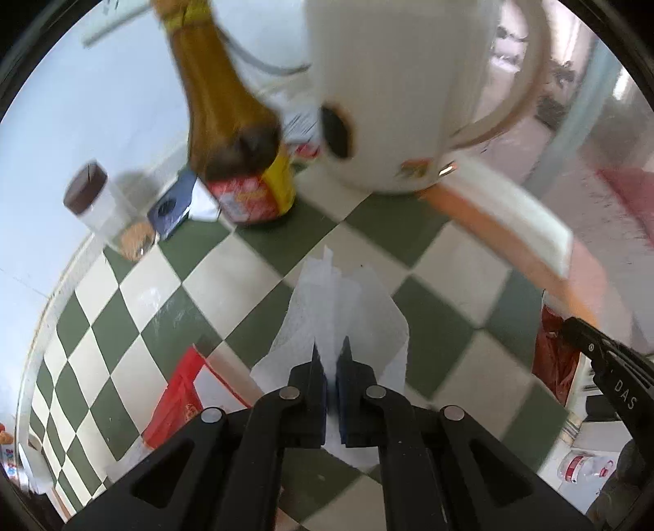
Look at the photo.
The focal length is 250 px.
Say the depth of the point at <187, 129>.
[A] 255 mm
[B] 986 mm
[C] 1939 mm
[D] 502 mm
[A] 255 mm
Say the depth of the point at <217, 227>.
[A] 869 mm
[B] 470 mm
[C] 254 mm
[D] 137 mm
[C] 254 mm
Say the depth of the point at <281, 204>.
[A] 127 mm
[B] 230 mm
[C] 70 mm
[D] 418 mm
[B] 230 mm
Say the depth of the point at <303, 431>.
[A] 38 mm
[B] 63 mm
[B] 63 mm
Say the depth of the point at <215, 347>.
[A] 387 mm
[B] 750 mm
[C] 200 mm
[C] 200 mm
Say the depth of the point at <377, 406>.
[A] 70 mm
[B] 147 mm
[A] 70 mm
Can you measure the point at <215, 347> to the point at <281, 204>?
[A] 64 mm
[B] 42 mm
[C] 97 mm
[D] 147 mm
[D] 147 mm
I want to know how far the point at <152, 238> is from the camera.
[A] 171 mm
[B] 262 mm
[B] 262 mm
